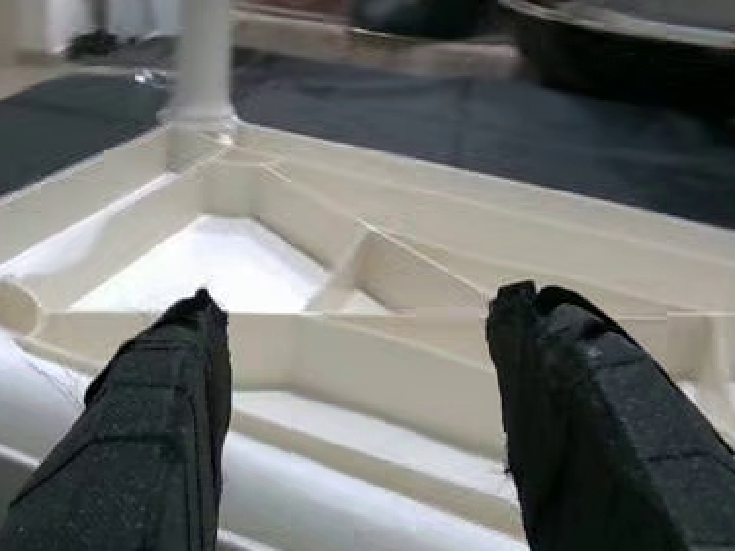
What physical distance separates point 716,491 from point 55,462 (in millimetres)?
56

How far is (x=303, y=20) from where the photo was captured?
3.898ft

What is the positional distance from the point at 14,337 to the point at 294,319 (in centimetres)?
9.7

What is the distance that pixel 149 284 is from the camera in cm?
37.3

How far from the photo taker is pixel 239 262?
411 millimetres

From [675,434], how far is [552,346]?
18 millimetres

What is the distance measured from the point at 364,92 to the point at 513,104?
0.16 m

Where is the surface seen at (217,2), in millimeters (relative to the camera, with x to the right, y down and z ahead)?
(-95, -173, 491)

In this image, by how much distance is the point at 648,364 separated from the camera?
3.29 inches

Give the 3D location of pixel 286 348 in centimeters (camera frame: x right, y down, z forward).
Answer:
(-3.0, 2.6, 29.0)

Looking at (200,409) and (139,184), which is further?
(139,184)

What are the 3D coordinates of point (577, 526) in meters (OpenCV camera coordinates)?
(0.020, 0.024, 0.080)

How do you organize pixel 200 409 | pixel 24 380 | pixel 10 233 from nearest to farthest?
pixel 200 409 < pixel 24 380 < pixel 10 233

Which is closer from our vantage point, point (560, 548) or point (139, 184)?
point (560, 548)

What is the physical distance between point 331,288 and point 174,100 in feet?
0.74

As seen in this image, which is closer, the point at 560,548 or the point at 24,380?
the point at 560,548

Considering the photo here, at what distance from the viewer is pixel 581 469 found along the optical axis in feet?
0.26

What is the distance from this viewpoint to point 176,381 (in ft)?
0.26

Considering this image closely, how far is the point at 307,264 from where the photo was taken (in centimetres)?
42.4

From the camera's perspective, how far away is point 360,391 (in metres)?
0.29

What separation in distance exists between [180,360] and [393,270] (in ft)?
0.99

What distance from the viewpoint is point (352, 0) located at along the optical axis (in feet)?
3.87

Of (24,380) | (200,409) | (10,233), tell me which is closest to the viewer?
(200,409)
